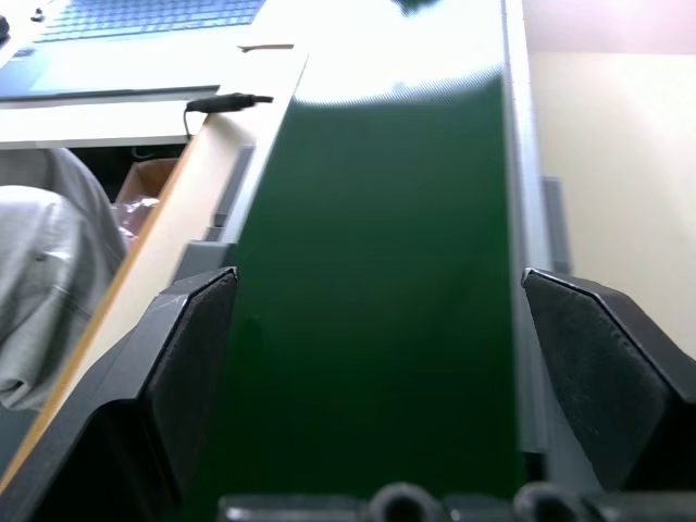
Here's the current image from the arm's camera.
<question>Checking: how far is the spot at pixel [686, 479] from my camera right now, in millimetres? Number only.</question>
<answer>60</answer>
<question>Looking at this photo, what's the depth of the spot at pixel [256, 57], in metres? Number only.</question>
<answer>0.315</answer>
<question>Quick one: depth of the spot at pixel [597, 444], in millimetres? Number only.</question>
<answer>73</answer>
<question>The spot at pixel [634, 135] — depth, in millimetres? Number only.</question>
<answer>221</answer>
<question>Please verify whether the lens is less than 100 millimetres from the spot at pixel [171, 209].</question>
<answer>Nope</answer>
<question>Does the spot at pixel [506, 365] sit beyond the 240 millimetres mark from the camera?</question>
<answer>Nope</answer>
